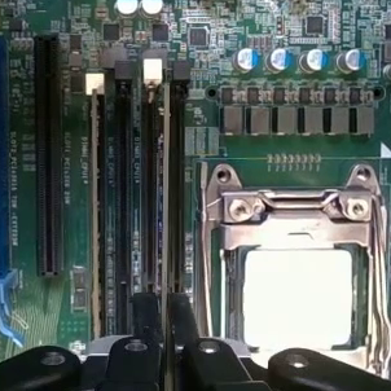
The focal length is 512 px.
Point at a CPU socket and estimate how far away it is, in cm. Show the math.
Pixel: (298, 284)
Endpoints: (203, 270), (386, 270)
Apparent size = 386 - 203 = 183 px
Real size ≈ 7.2 cm
Depth = focal length · real size / apparent size = 512 · 7.2 / 183 = 20.1 cm
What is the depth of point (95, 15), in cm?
19.5
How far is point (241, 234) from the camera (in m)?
0.20
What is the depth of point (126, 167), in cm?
19.4
